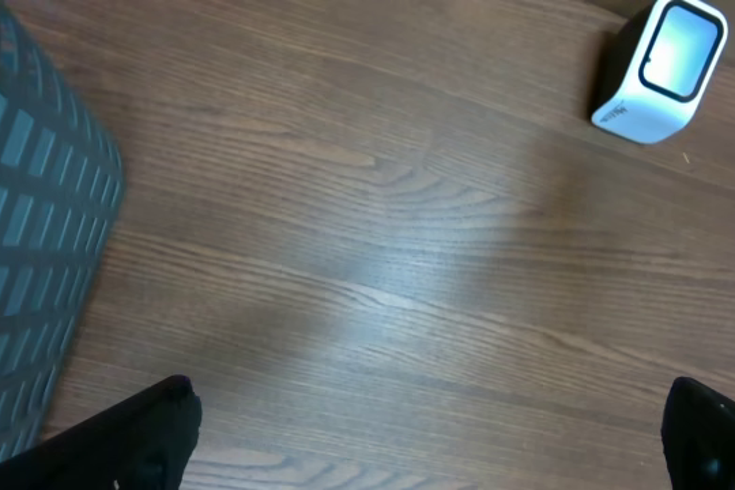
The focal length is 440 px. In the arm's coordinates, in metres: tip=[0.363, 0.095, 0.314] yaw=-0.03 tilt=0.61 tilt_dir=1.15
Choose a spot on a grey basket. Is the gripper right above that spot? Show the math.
Grey basket: pixel (51, 185)
Where the gripper would land: (323, 317)
Offset right in the image ≈ -0.155 m
Offset up in the image ≈ 0.079 m
Image right, in the arm's axes = (cos(yaw), sin(yaw)) = (cos(-0.03), sin(-0.03)) = (1.000, -0.030)
Image up, in the arm's axes = (-sin(yaw), cos(yaw)) = (0.030, 1.000)
Move = offset right × image right + offset up × image up = -0.155 × (1.000, -0.030) + 0.079 × (0.030, 1.000) = (-0.153, 0.084) m
New position = tip + move = (0.363, 0.095) + (-0.153, 0.084) = (0.210, 0.179) m
Length of the move = √((-0.153)² + 0.084²) = 0.175 m
Lined up (within 0.02 m)? 0.175 ≥ 0.02, so no
